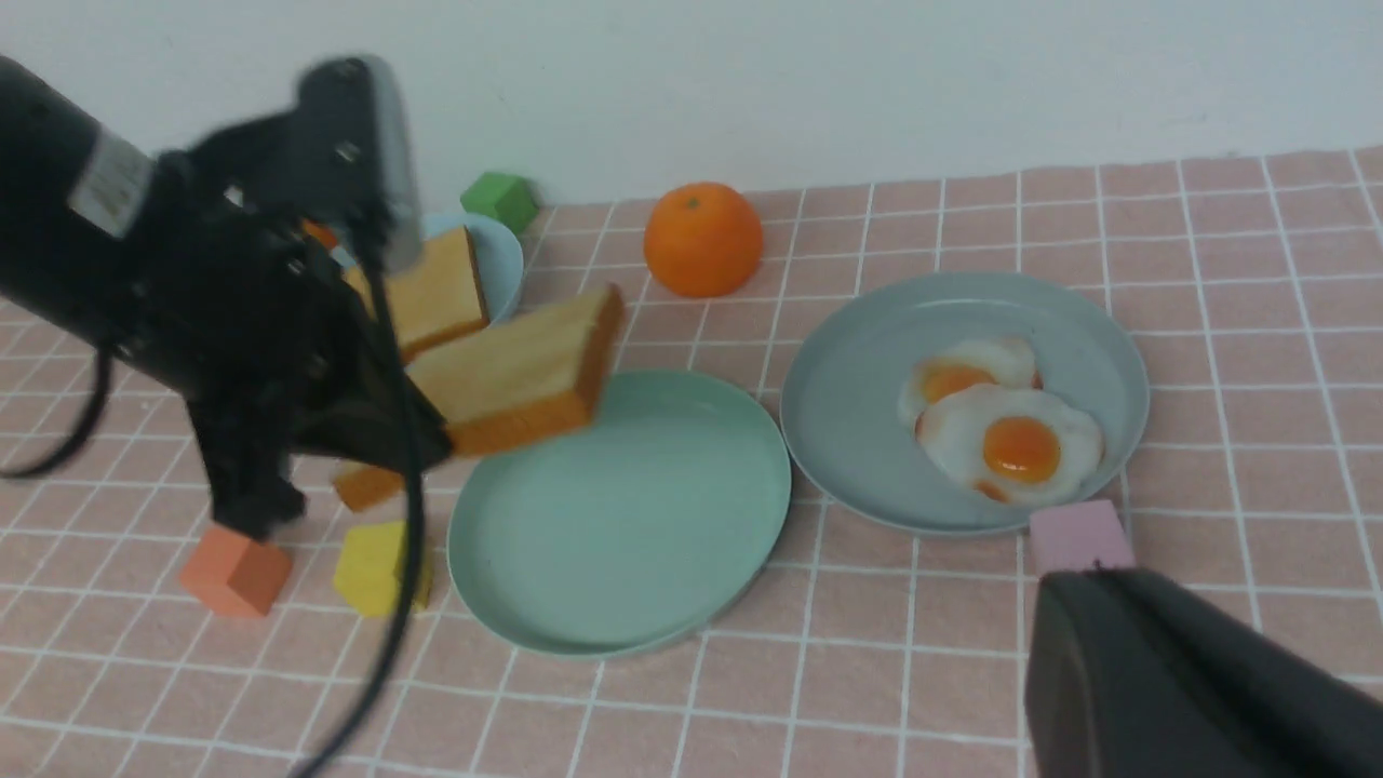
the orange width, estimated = 0.076 m
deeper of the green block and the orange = the green block
